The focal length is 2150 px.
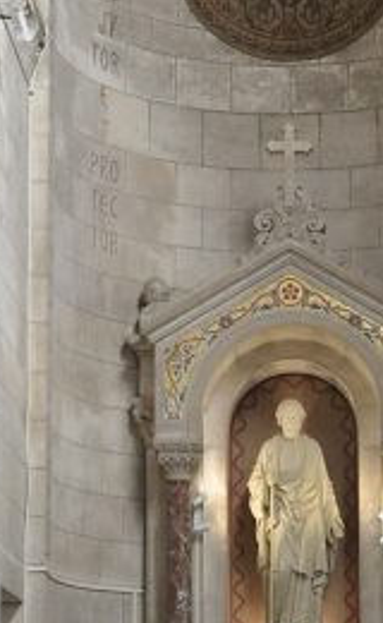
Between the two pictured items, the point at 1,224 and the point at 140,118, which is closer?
the point at 1,224

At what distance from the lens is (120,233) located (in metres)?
18.4

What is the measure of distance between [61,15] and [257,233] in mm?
2435

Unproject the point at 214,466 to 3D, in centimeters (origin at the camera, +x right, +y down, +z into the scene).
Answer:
(19, 128, 1789)

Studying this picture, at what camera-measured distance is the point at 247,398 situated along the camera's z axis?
1848cm

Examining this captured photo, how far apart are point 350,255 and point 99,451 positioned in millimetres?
2918

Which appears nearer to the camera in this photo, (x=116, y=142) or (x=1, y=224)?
(x=1, y=224)

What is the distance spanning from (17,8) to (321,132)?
4117 mm

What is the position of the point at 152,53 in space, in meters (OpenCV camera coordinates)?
(-0.34, -2.24, 18.91)

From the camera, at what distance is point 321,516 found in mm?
17334

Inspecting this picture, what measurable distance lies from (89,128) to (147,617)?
4.11 meters

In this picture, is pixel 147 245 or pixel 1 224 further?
pixel 147 245

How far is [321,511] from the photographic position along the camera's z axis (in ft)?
56.9

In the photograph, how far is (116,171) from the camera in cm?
1842

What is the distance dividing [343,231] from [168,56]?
217cm

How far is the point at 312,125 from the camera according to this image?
62.9 feet

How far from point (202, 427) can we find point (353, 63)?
3.83m

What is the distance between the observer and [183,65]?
19051 millimetres

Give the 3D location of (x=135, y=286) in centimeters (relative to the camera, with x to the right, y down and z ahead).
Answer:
(-48, -21, 1836)

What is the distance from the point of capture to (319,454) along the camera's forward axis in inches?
693

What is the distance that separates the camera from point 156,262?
18.6 meters
